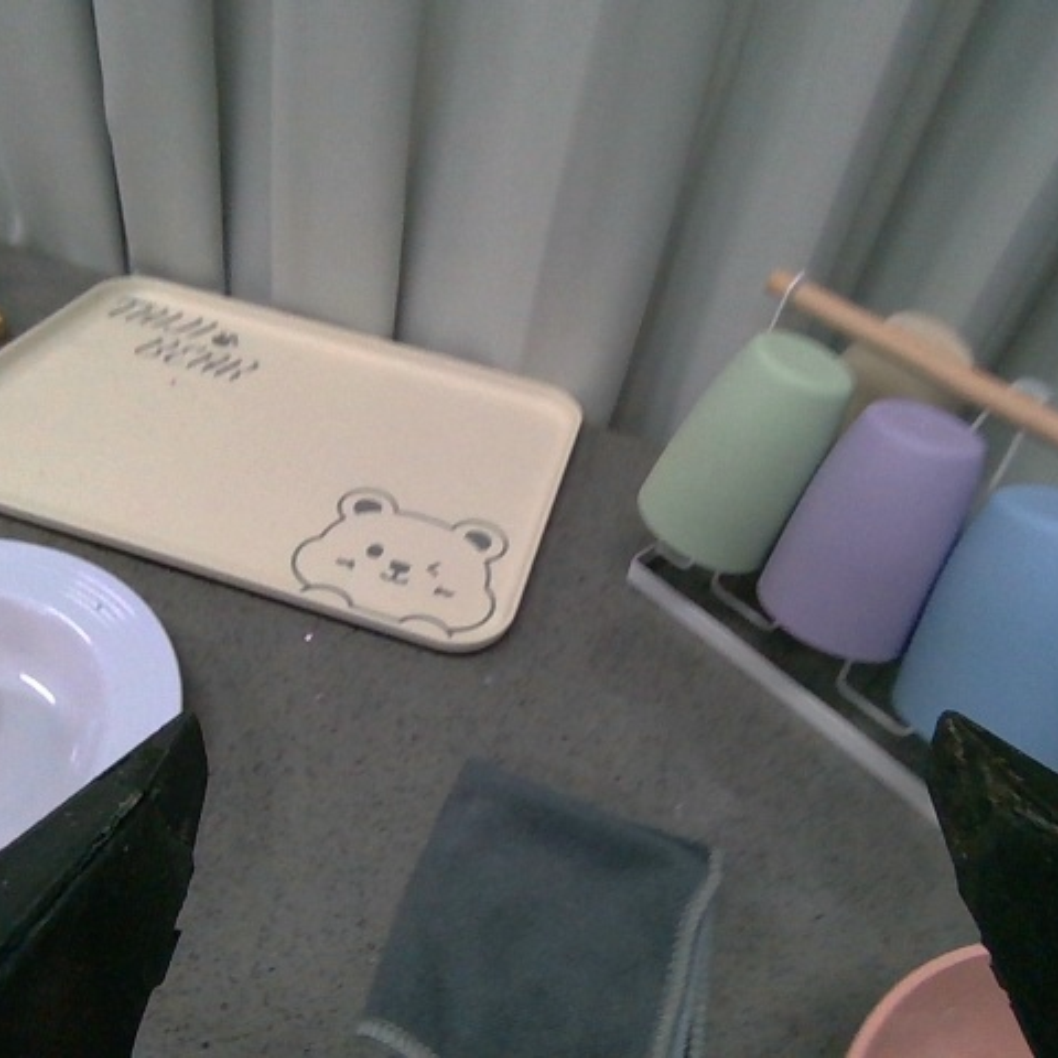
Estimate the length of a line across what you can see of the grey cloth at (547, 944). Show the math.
Real span ≈ 12.3 cm
Endpoints: (402, 896), (706, 997)
Apparent span = √((706 − 402)² + (997 − 896)²) = 320 px
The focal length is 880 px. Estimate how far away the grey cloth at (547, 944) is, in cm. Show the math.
Depth = focal length × real span ÷ apparent span = 880 × 12.3 ÷ 320 = 33.8 cm
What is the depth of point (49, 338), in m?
0.623
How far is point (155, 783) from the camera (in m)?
0.086
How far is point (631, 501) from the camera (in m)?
0.581
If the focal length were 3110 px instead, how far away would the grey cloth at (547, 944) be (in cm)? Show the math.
Depth = focal length × real span ÷ apparent span = 3110 × 12.3 ÷ 320 = 119.5 cm
